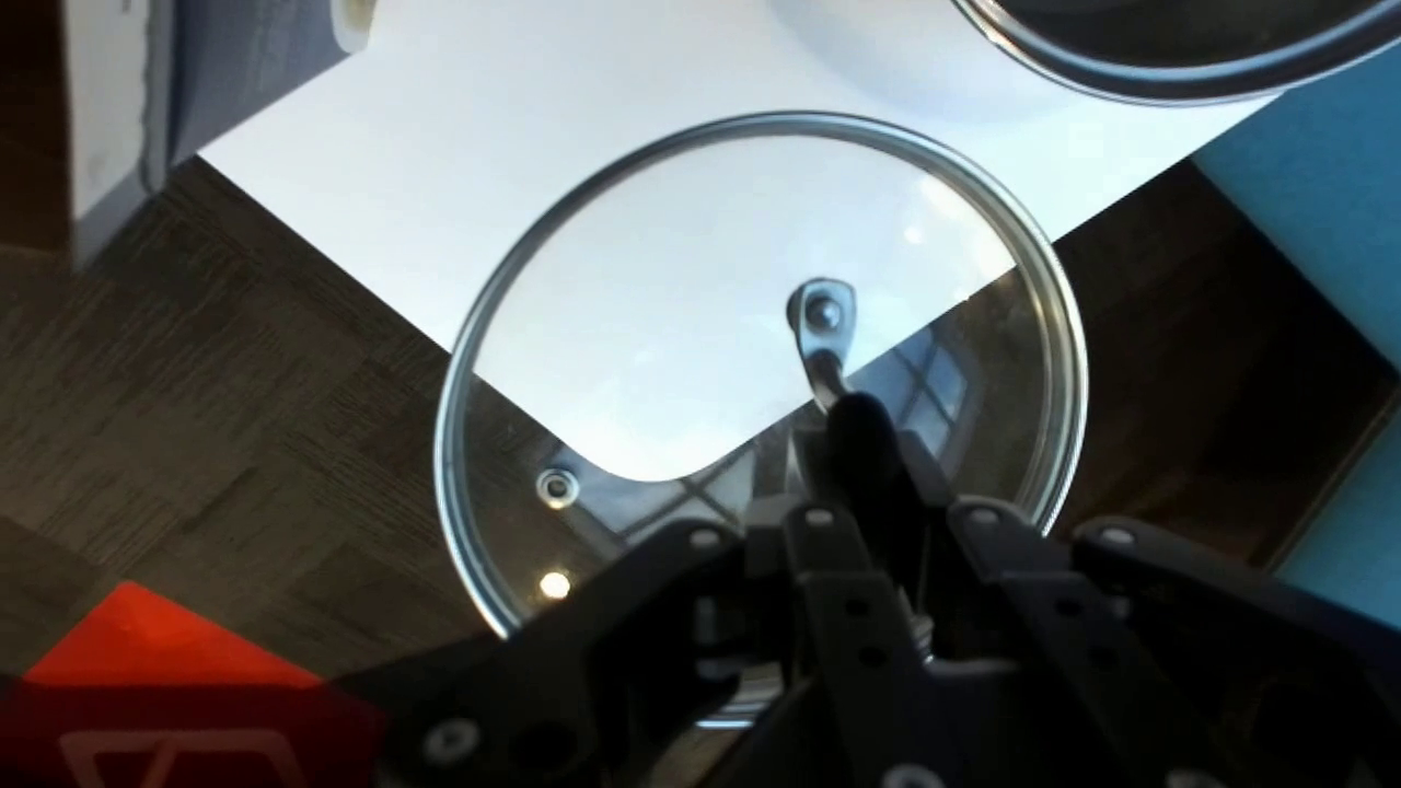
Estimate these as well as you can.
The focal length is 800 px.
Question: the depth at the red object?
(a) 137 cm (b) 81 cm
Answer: (a) 137 cm

